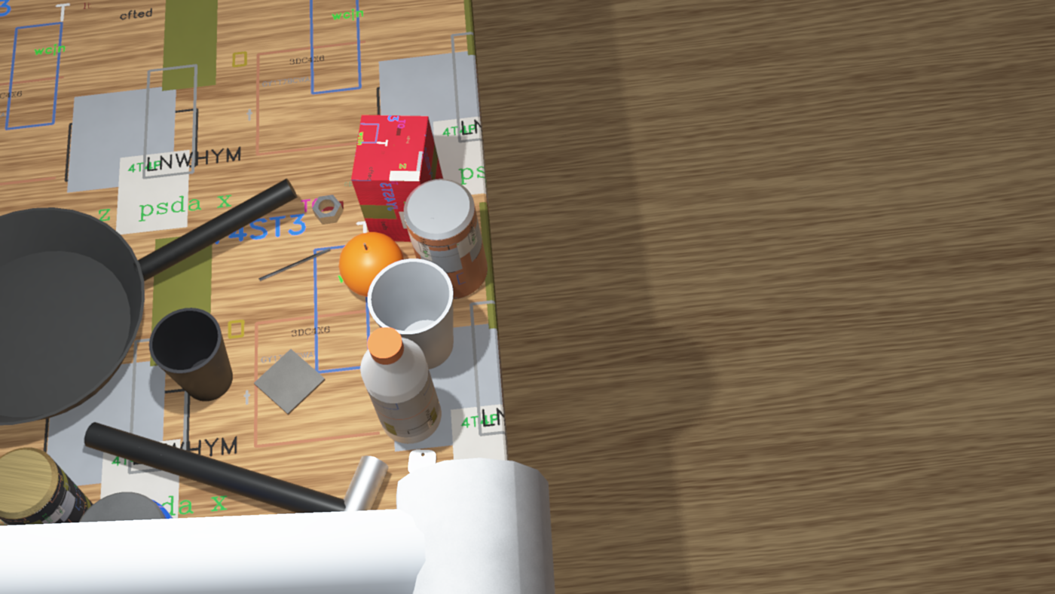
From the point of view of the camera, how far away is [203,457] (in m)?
1.445

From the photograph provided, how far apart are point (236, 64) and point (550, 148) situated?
2.785 feet

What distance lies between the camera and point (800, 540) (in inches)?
83.48

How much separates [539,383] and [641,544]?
11.31 inches

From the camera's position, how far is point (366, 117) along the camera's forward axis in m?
1.501

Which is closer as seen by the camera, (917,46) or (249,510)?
(249,510)

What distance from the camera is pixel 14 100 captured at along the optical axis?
1.694 metres

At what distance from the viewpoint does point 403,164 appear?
147.1cm

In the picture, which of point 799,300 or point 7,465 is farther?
point 799,300

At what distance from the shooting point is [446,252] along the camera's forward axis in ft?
4.743

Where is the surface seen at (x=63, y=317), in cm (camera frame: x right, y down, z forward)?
(-46.2, 2.1, 155.2)

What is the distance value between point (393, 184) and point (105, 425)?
0.355 m

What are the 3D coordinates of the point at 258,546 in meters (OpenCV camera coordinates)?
(-0.171, 0.159, 0.990)

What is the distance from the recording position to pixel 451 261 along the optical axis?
1460mm

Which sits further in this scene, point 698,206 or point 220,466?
point 698,206

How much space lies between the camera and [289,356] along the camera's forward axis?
1.509m

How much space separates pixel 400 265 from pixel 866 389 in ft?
3.265
